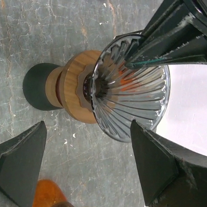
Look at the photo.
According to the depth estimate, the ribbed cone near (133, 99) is 23 cm from the camera.
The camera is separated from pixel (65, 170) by 41 cm.
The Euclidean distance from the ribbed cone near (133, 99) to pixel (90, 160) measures 28 cm.
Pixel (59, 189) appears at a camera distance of 37 cm.
